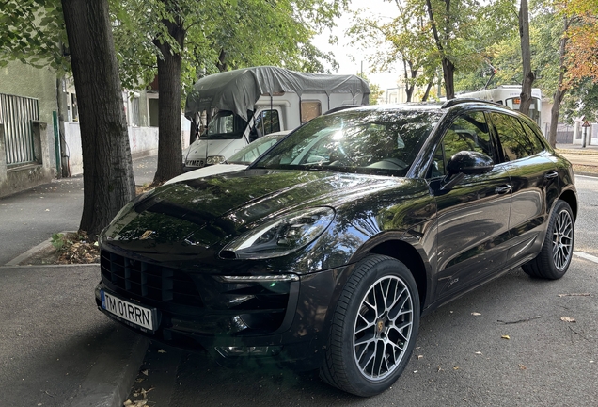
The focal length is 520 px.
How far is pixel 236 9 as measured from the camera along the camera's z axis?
11852mm

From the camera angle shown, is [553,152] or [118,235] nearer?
[118,235]

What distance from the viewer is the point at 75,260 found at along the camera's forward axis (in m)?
5.61

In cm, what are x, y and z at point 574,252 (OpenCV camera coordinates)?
(341, 60, 644)

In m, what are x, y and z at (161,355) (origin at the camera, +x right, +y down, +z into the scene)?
(-0.96, 1.06, 3.64)

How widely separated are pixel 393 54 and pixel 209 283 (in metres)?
24.9

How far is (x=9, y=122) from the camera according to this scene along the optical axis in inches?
482

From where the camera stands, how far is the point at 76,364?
3.28 metres

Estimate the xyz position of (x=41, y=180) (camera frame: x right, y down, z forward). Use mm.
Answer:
(-6662, -597, 13516)

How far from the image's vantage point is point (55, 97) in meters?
14.9

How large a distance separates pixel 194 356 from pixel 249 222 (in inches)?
51.6

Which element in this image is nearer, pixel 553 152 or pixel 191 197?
pixel 191 197

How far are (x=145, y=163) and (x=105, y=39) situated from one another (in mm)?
15787

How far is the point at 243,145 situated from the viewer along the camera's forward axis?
43.6 ft

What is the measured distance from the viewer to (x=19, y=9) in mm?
7754

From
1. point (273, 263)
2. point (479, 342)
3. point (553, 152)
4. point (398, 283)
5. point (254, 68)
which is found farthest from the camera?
point (254, 68)

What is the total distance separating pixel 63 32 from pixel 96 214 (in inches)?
121

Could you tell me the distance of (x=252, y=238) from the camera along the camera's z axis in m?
2.70

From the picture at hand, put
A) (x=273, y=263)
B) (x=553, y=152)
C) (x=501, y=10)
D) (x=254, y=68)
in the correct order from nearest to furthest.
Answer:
(x=273, y=263) < (x=553, y=152) < (x=254, y=68) < (x=501, y=10)

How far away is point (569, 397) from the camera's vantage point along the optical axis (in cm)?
301

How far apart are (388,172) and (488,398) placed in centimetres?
152

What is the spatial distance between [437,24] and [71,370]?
723 inches

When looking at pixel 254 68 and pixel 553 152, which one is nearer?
pixel 553 152
